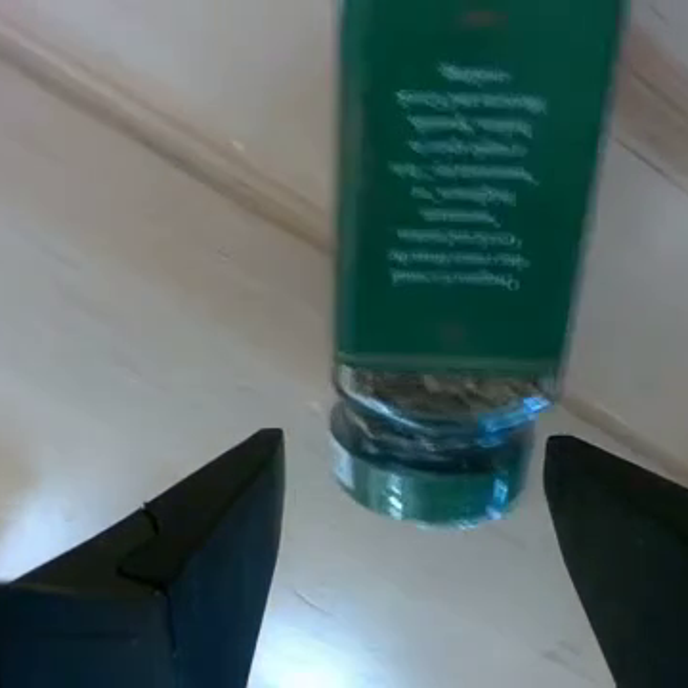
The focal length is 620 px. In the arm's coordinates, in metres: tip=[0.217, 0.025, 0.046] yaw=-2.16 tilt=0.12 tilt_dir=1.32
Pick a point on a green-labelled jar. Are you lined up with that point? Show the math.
Green-labelled jar: pixel (480, 228)
Going straight down, the gripper lands at: (419, 437)
Error right in the picture ~ 0.009 m
Error up in the picture ~ 0.039 m
Picture right, in the arm's axes = (cos(yaw), sin(yaw)) = (cos(-2.16), sin(-2.16)) = (-0.556, -0.831)
Picture up, in the arm's axes = (-sin(yaw), cos(yaw)) = (0.831, -0.556)
Move = error right * picture right + error up * picture up = 0.009 * (-0.556, -0.831) + 0.039 * (0.831, -0.556) = (0.027, -0.029) m
Target = tip + move = (0.217, 0.025) + (0.027, -0.029) = (0.244, -0.004) m
Distance to move = sqrt(0.027**2 + (-0.029)**2) = 0.040 m
Lined up (within 0.02 m)? 0.040 >= 0.02, so no
